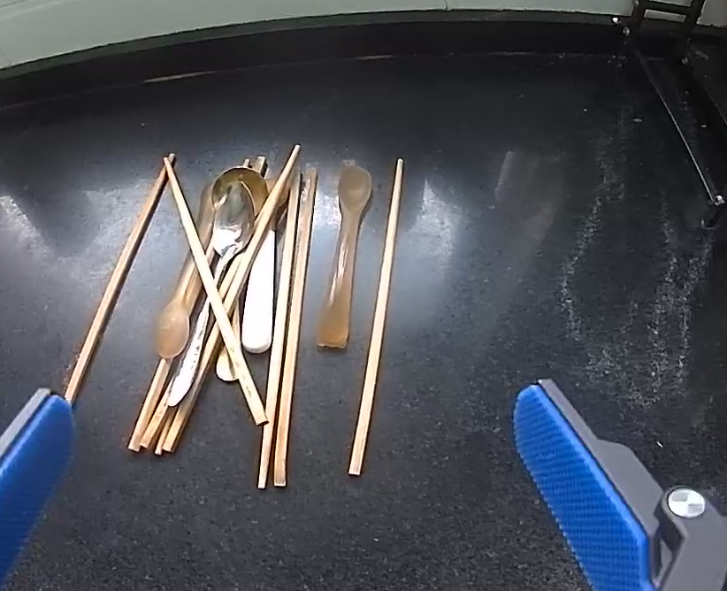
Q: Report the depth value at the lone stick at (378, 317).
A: 0.356m.
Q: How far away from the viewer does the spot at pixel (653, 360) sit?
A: 0.344m.
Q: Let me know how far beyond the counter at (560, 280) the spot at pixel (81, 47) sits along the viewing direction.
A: 0.064m.
